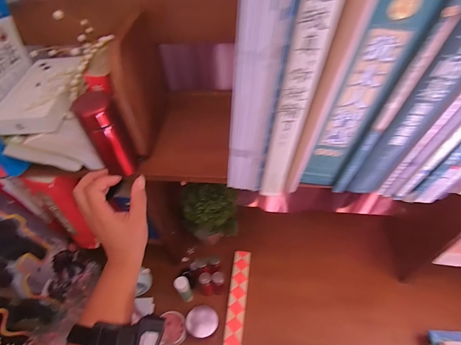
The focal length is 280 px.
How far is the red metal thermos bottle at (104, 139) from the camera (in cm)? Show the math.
Endpoints: (84, 92), (133, 175)
True size: about 13.3 cm
Apparent size = sqrt((133 - 84)^2 + (175 - 92)^2) = 96 px
Depth = focal length * true size / apparent size = 280 * 13.3 / 96 = 38.8 cm
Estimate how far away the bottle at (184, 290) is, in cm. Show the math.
Endpoints: (177, 276), (190, 301)
True size: about 6.1 cm
Apparent size = sqrt((190 - 177)^2 + (301 - 276)^2) = 28 px
Depth = focal length * true size / apparent size = 280 * 6.1 / 28 = 61.0 cm
